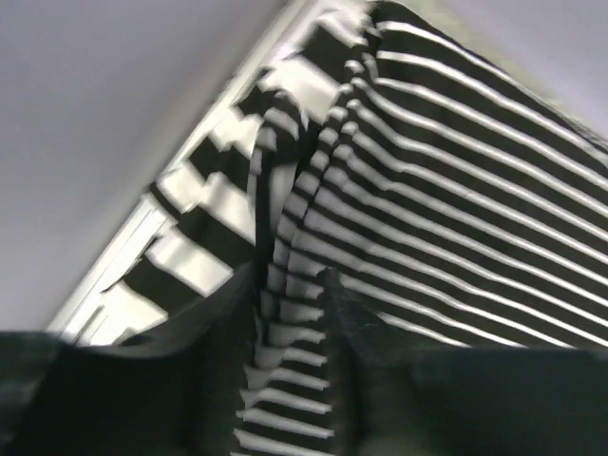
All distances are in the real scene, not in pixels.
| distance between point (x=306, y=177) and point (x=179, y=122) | 82 mm |
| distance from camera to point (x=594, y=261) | 203 mm |
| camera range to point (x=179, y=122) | 210 mm |
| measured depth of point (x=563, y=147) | 200 mm |
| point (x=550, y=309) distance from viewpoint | 205 mm |
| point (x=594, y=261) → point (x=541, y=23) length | 131 mm |
